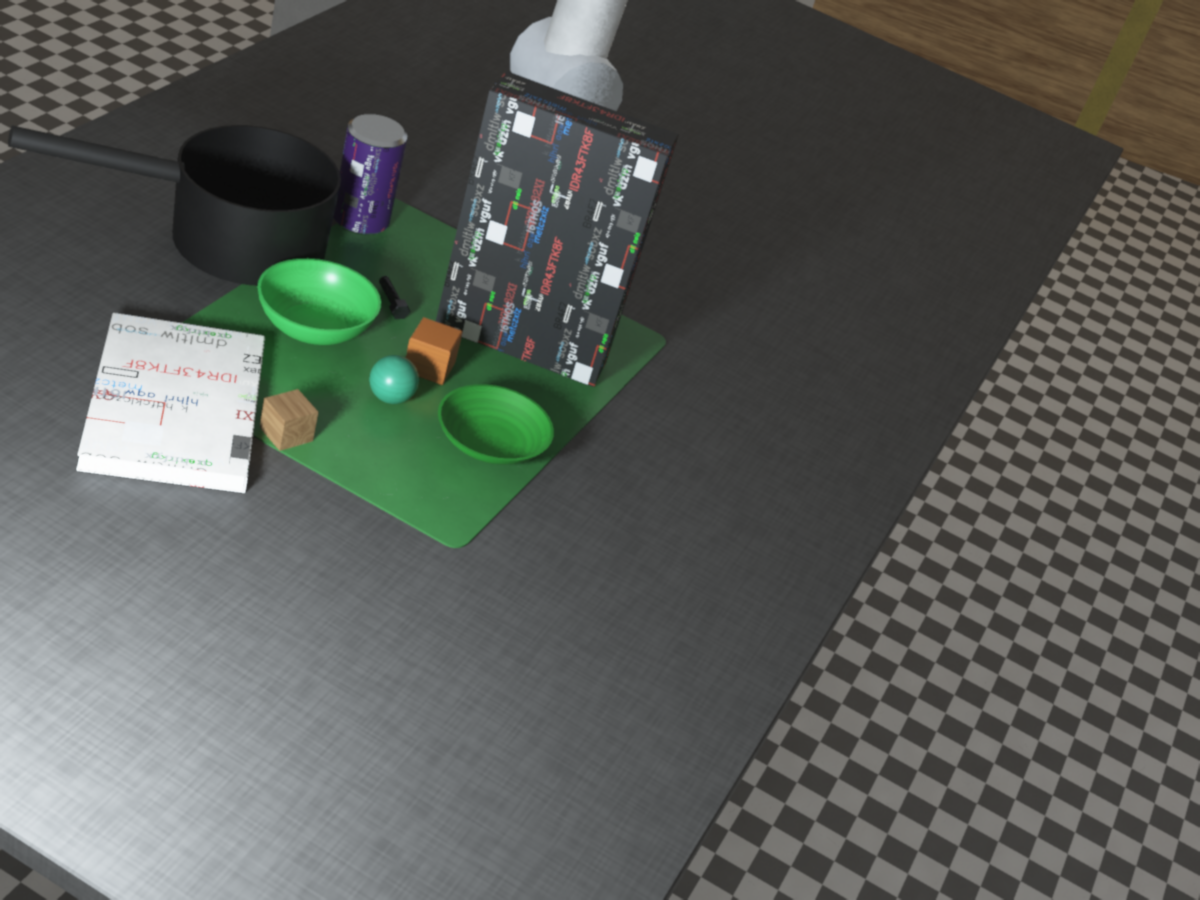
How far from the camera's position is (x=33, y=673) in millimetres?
1292

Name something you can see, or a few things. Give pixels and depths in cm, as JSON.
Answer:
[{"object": "bolt", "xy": [395, 301], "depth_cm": 176.1}, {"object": "can", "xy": [369, 174], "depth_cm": 182.2}]

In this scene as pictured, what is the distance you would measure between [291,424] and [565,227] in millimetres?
343

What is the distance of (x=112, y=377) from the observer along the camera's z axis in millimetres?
1551

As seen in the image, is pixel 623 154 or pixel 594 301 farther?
pixel 594 301

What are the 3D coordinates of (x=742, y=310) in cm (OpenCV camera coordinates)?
(16.9, -16.5, 196.1)

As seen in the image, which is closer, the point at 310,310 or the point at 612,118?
the point at 612,118

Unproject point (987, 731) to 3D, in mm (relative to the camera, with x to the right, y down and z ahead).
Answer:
(672, 488, 2872)

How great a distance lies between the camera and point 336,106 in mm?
2089

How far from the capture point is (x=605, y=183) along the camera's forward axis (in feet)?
5.327

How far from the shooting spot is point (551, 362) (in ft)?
5.774

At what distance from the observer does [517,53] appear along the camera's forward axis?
1994 millimetres

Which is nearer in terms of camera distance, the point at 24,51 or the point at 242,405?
the point at 242,405

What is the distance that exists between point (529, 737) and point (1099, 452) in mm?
2561

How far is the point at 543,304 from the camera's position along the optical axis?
5.649 feet

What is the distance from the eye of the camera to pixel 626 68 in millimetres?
2382

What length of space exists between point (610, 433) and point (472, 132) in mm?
594

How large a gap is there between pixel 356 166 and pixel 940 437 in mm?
716
